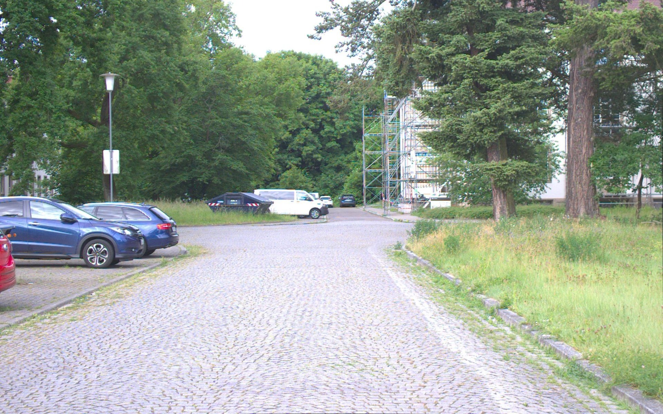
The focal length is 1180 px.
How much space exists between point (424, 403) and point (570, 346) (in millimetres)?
3364

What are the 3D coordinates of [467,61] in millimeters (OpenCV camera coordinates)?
(4325, -4398, 37025)

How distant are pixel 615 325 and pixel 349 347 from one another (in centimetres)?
265

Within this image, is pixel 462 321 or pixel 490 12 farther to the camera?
pixel 490 12

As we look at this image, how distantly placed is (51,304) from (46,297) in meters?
1.44

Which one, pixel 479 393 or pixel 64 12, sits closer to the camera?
pixel 479 393

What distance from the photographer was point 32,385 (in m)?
9.89

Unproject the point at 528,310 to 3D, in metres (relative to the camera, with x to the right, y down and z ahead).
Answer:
(2.44, 1.32, 14.53)

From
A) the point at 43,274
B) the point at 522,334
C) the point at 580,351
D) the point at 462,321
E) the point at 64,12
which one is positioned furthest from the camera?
the point at 64,12

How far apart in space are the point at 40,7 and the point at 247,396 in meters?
37.9

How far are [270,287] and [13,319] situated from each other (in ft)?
16.3

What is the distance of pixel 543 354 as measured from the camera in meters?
11.8

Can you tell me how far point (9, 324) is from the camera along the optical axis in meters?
15.3

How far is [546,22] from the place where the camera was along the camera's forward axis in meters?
38.0

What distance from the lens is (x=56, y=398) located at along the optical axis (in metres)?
9.02

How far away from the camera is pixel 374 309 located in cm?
1597

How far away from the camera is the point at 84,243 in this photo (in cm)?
2610

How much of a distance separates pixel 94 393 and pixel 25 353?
10.1ft

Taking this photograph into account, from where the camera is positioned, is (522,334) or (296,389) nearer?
(296,389)

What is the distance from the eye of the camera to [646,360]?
9.98 meters

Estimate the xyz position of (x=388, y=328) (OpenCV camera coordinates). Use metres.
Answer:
(0.69, 1.45, 13.79)

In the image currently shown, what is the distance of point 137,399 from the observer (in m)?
8.94

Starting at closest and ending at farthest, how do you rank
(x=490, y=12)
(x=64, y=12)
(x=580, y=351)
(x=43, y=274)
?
(x=580, y=351), (x=43, y=274), (x=490, y=12), (x=64, y=12)
